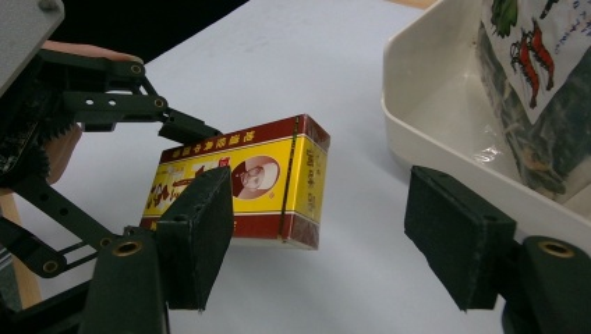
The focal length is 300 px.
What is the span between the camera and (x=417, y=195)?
93mm

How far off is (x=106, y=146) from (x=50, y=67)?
0.220m

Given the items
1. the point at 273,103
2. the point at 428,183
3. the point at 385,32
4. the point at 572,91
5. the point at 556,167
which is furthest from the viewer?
the point at 385,32

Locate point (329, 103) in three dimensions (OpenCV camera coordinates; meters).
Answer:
(0.036, -0.065, 0.313)

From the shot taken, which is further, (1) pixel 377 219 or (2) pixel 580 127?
(1) pixel 377 219

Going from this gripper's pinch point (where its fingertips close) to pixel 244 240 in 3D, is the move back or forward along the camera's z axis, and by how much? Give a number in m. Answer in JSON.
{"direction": "forward", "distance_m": 0.027}

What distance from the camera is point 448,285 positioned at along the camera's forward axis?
0.079 m

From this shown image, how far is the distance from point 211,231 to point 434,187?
0.061 metres

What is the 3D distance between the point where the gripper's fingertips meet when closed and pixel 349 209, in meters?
0.130

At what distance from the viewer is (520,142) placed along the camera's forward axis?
18.3 cm

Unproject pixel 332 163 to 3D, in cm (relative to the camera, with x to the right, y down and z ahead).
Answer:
(3.3, -0.3, 26.5)

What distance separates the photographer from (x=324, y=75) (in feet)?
1.124

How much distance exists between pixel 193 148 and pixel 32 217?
23.8cm

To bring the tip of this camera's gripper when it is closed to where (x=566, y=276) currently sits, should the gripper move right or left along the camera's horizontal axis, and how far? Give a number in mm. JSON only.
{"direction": "right", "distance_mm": 42}

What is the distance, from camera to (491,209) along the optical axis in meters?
0.072

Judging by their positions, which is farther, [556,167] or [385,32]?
[385,32]

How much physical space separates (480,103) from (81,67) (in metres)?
0.298

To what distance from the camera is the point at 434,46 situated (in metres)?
0.244

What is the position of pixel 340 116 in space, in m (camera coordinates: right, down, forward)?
(0.045, -0.050, 0.298)

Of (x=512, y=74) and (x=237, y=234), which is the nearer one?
(x=237, y=234)

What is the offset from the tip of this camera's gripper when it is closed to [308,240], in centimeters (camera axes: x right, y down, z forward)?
(-0.3, 2.6, 2.4)

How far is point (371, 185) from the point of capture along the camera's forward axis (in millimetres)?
244

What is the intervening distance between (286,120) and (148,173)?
0.214m

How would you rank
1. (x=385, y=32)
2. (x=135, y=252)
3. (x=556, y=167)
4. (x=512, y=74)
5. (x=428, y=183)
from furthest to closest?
(x=385, y=32) → (x=512, y=74) → (x=556, y=167) → (x=428, y=183) → (x=135, y=252)

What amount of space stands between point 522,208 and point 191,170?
19.5 centimetres

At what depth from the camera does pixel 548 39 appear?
147 mm

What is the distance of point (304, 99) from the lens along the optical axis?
325 millimetres
